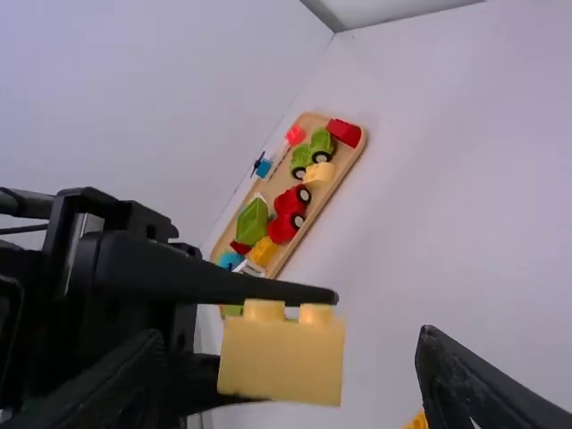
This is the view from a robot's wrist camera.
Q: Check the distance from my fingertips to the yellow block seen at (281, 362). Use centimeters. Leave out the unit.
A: 0.5
